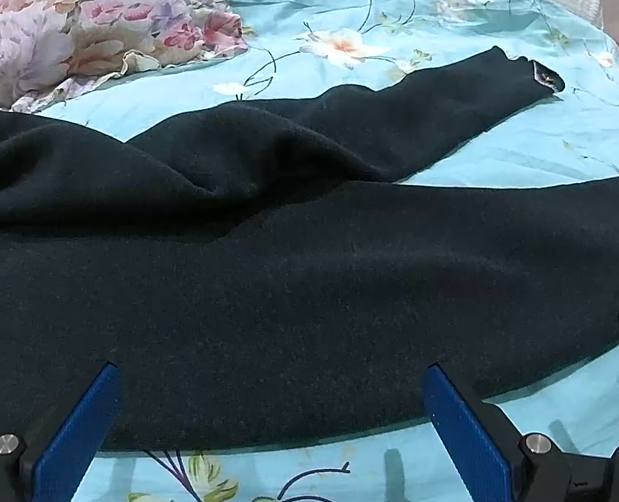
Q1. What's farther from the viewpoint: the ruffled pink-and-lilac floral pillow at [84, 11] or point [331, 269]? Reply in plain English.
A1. Of the ruffled pink-and-lilac floral pillow at [84, 11] and point [331, 269], the one with the larger depth is the ruffled pink-and-lilac floral pillow at [84, 11].

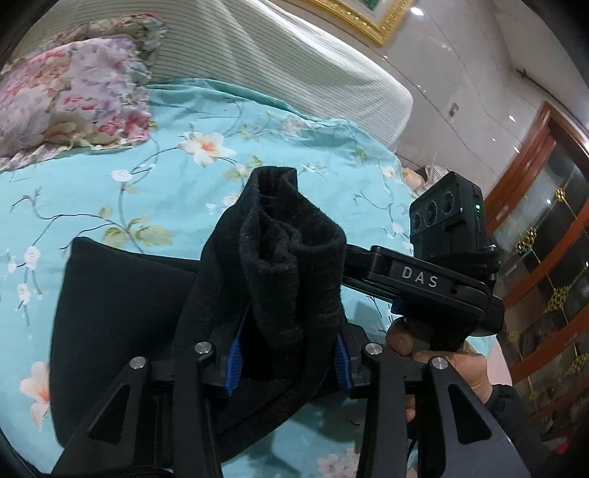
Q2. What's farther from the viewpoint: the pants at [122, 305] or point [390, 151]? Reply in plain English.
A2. Of the pants at [122, 305] and point [390, 151], the one with the larger depth is point [390, 151].

